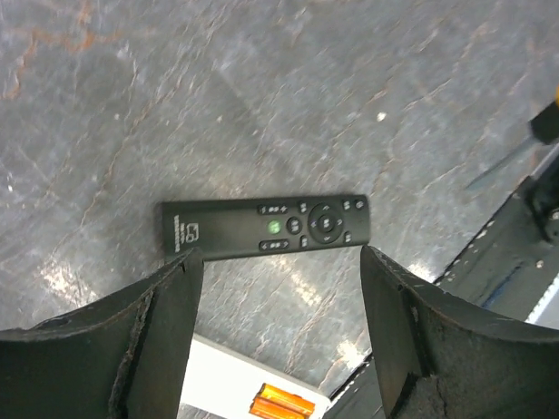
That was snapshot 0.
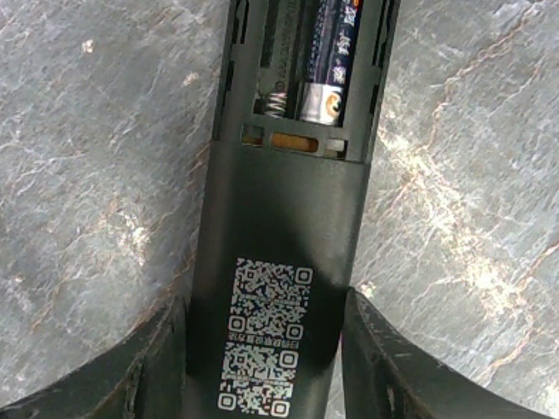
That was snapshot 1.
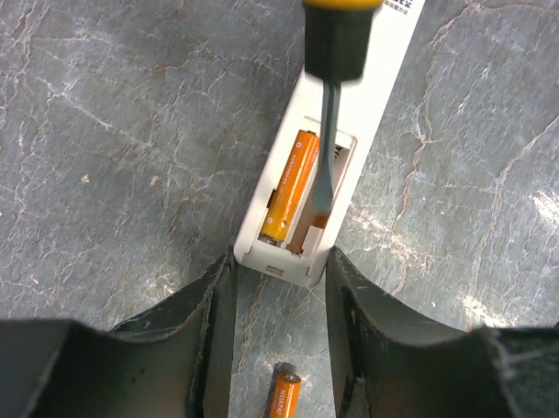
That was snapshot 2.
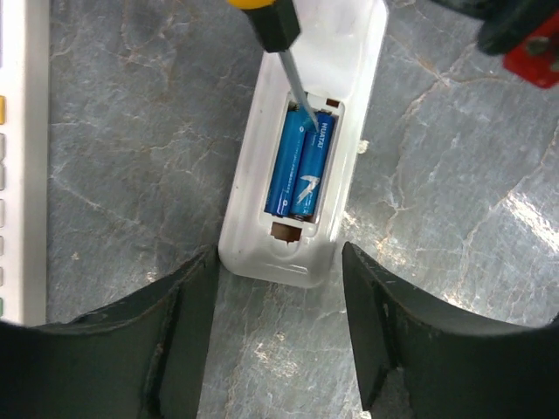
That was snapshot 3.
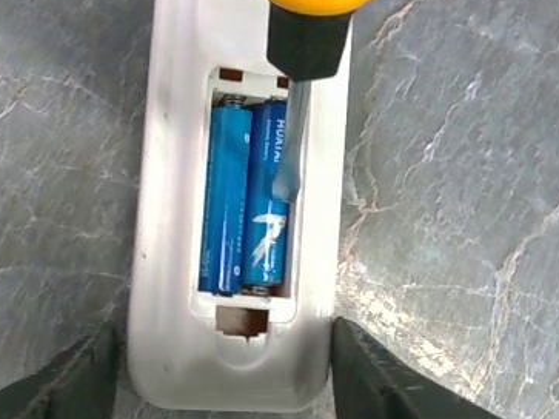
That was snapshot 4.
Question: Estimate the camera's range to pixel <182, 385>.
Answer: About 13.0 cm.

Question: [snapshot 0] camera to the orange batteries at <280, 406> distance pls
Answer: About 23.6 cm.

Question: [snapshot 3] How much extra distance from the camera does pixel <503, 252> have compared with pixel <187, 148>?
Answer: About 3.3 cm.

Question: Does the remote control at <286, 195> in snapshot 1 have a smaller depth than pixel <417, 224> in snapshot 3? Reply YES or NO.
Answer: YES.

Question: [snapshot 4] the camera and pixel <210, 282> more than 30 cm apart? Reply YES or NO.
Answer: NO.

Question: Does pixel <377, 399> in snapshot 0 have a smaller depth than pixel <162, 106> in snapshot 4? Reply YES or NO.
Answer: NO.

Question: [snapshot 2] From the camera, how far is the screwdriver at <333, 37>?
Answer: About 6.2 cm.

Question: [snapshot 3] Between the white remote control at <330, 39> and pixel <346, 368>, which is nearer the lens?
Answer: The white remote control at <330, 39>.

